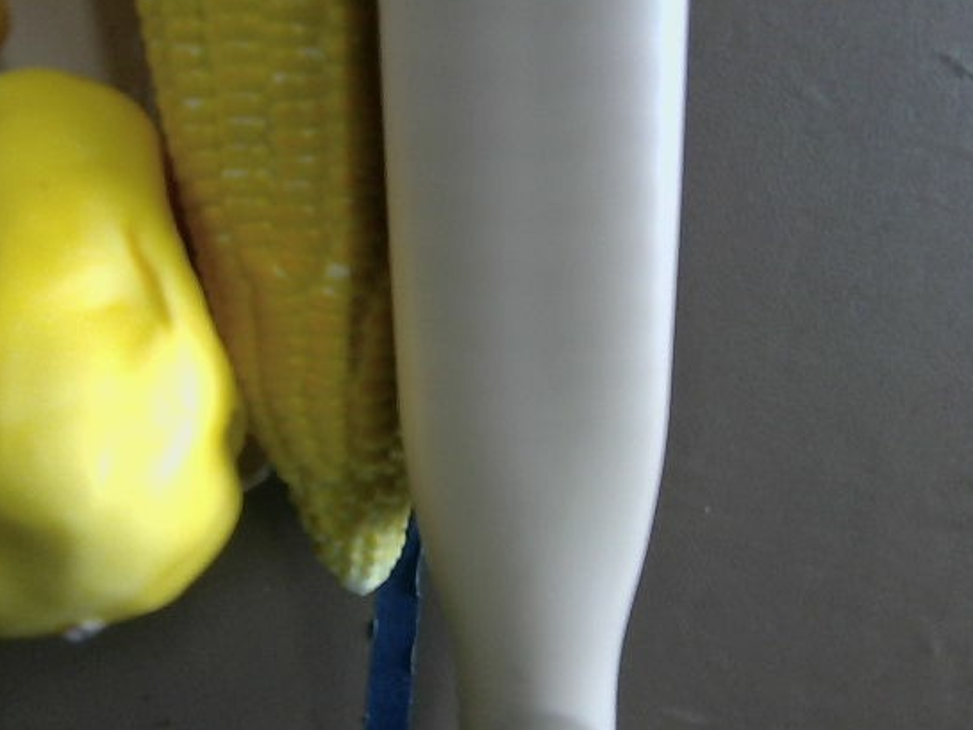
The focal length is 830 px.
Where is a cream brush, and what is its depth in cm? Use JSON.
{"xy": [529, 290], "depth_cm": 9.8}
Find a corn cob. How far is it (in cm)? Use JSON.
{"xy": [279, 202], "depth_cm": 11.2}
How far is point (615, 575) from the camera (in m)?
0.106
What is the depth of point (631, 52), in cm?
9.4
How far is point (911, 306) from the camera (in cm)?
18.0
